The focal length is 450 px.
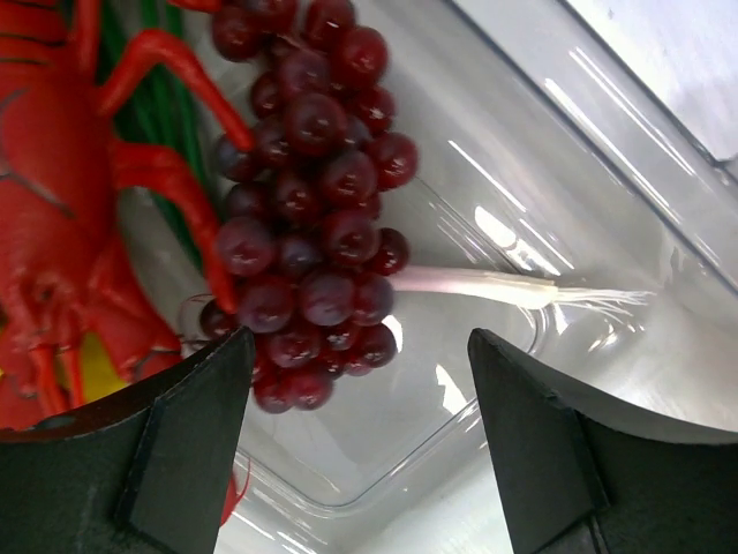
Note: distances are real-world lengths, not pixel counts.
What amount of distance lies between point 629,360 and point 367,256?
0.149m

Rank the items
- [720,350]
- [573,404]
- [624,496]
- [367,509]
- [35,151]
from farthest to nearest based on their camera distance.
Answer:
1. [367,509]
2. [720,350]
3. [35,151]
4. [573,404]
5. [624,496]

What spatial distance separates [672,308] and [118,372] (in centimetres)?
23.8

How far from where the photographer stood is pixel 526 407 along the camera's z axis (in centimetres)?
10.0

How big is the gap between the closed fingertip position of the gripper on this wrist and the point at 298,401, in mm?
45

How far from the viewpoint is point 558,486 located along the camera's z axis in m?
0.084

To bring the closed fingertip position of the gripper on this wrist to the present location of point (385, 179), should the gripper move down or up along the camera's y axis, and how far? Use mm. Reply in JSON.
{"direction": "up", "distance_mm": 57}

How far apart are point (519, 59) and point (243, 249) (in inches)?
5.29

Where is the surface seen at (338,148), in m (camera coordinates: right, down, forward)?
(-0.011, -0.046, 0.155)

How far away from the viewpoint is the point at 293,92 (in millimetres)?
153

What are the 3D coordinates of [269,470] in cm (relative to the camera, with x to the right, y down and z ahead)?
(-6.1, 11.3, 26.7)

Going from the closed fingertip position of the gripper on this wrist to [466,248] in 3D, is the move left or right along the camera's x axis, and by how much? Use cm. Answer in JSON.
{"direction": "right", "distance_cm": 4.6}

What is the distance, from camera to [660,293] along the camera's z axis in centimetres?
20.7

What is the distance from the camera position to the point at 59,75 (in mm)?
152

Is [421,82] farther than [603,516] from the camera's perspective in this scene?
Yes

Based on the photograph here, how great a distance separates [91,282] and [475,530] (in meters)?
0.245

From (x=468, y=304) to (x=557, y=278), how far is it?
4.3 centimetres

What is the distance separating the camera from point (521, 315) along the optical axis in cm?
21.8

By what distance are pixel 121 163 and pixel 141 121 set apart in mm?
32

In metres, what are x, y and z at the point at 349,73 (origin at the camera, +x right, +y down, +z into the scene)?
(-0.007, -0.073, 0.158)

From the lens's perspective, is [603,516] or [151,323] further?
[151,323]

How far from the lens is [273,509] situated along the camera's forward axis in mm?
277

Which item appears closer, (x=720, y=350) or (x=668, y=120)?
(x=668, y=120)

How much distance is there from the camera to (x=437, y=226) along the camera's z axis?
8.18 inches

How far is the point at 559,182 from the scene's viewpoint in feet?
0.645

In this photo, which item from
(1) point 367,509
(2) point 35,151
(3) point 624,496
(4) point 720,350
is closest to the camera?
(3) point 624,496

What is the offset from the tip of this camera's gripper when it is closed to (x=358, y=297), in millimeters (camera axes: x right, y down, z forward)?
(-3, -14, 14)
